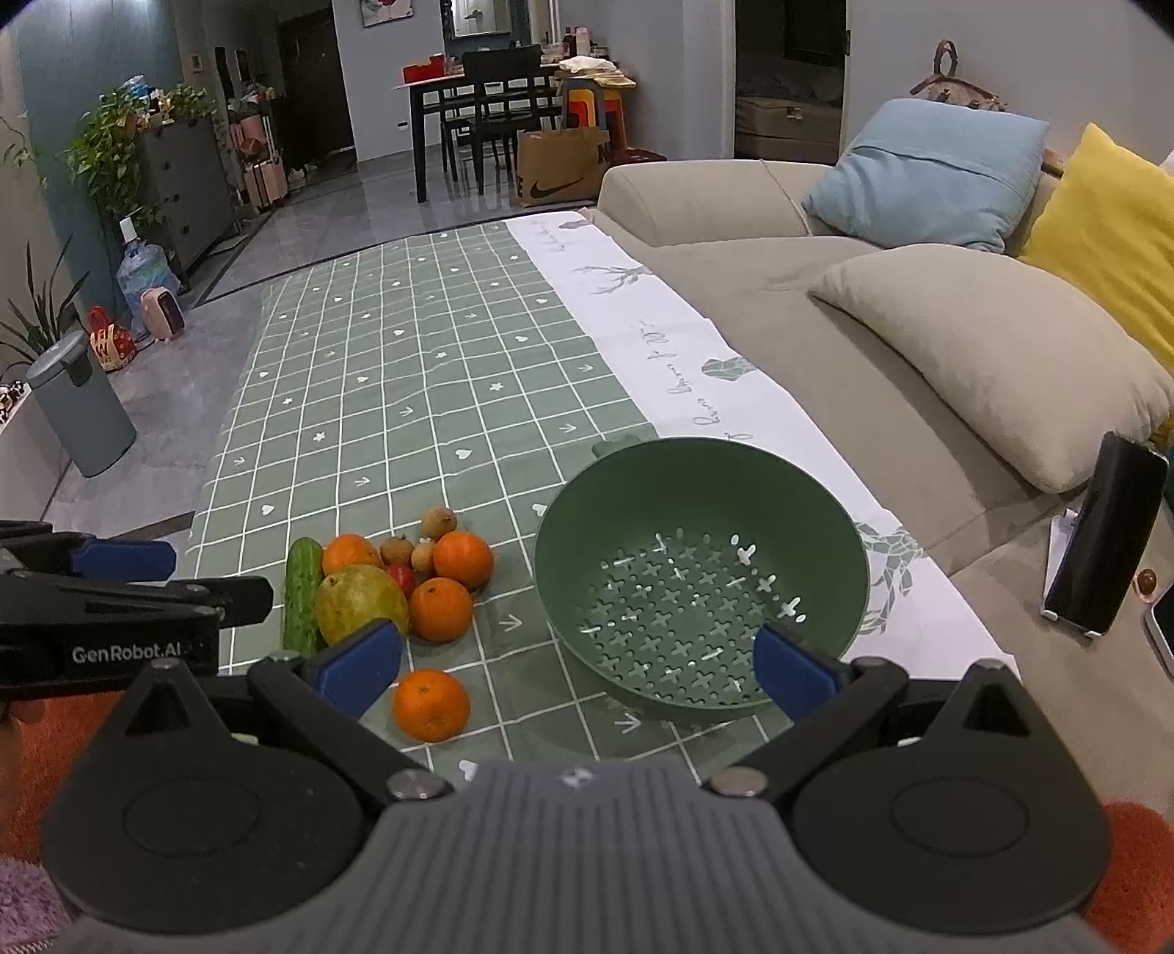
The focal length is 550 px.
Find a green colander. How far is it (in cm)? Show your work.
Location: (701, 580)
Endpoints: (572, 655), (824, 487)
Span in the image = √((824 - 572)² + (655 - 487)²) = 303 px
Physical span ≈ 19.7 cm
Depth = focal length × physical span / span in the image = 550 × 19.7 / 303 = 35.8 cm
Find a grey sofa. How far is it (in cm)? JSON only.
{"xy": [844, 346], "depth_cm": 59.5}
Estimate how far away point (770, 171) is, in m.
0.992
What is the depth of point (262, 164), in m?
3.213
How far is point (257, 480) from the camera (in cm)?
49.1
